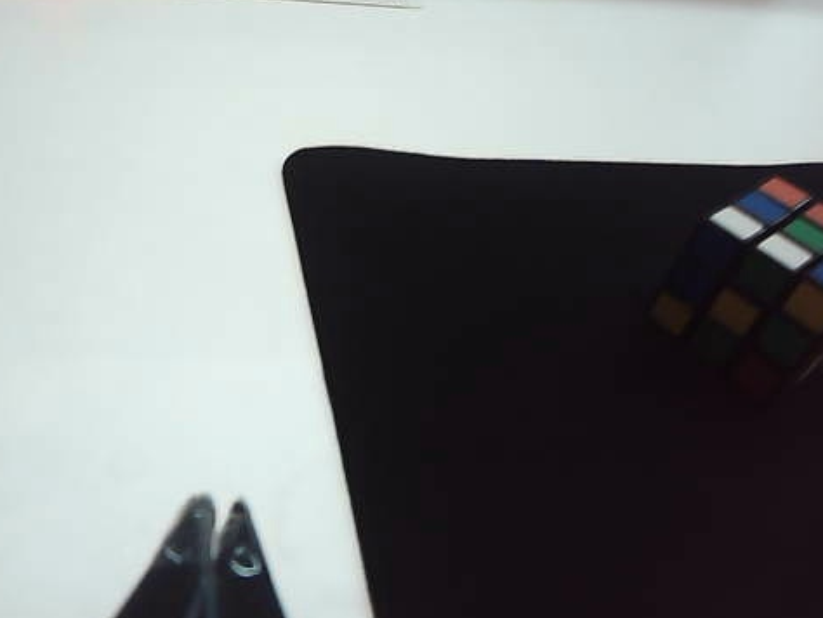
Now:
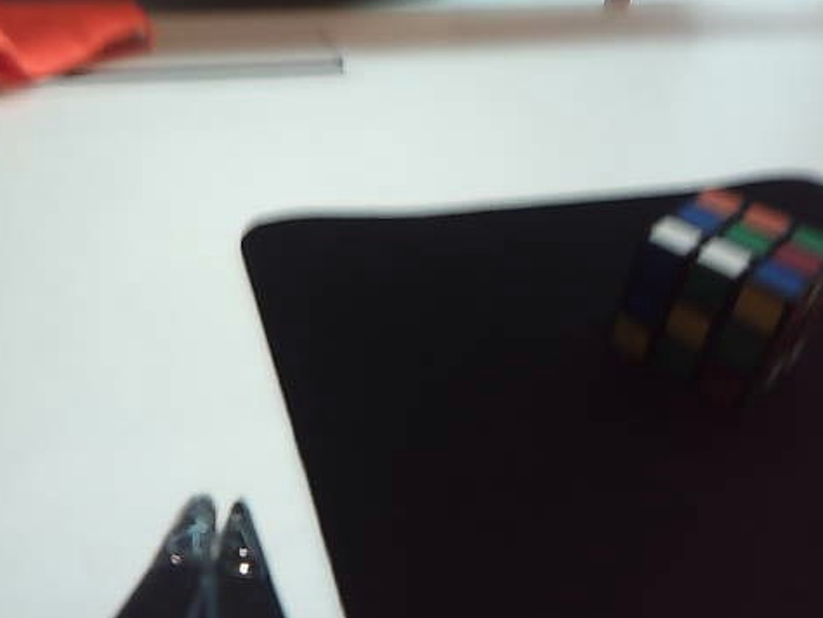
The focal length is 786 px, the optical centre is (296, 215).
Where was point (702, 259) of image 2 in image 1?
[762, 247]
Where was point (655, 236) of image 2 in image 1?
[717, 217]
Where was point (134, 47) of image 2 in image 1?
out of view
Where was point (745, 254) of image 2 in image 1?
[807, 249]
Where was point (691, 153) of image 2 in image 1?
[751, 130]
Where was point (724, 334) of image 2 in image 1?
[771, 325]
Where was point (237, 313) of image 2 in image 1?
[274, 241]
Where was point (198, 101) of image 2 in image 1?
[249, 15]
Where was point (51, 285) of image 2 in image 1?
[89, 190]
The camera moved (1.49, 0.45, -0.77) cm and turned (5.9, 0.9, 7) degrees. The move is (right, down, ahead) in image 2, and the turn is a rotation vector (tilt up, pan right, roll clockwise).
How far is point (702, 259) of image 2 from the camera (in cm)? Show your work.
In image 1: (762, 247)
Lens distortion: small
Corrected for the turn = (762, 247) rotated by (-5.9, -0.9, -7) degrees = (753, 271)
Parallax in x = 753 - 702 = 51 px
Pixels from centre = 753 - 296 = 457 px
Depth = (focal length · move right - pixels from centre · move ahead) / parallax = (786 · 1.49 - 457 · (-0.77)) / 51 = (1171.14 - (-351.89)) / 51 = 1523.03 / 51 = 29.9 cm
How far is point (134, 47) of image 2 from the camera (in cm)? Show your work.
In image 1: out of view, so can't triangulate
Depth by eye ≈ 62.9 cm
